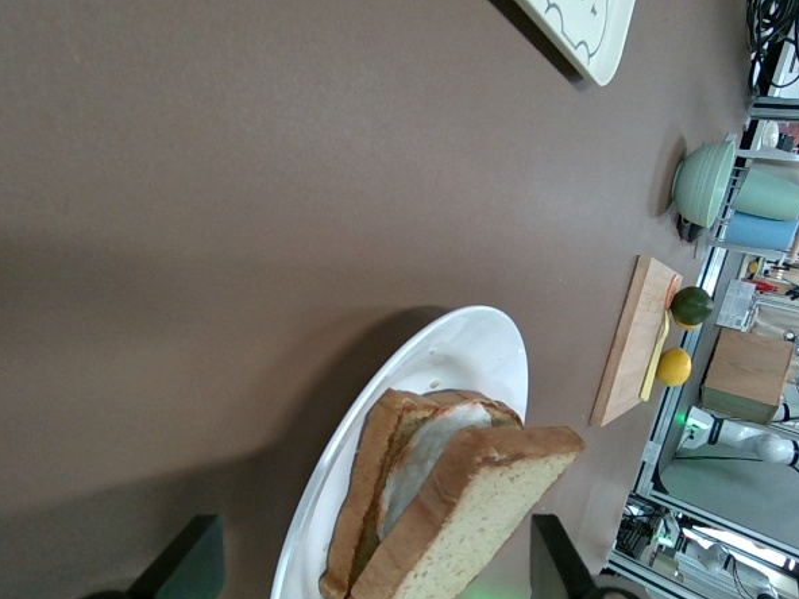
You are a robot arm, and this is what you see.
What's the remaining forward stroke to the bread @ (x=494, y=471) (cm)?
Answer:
roughly 5.6 centimetres
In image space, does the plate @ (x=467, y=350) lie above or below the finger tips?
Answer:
above
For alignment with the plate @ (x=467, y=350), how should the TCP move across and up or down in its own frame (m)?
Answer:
0.041 metres right; 0.040 metres up
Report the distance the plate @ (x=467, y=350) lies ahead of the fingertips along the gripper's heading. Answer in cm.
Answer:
roughly 12.4 centimetres
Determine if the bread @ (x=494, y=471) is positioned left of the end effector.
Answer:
no
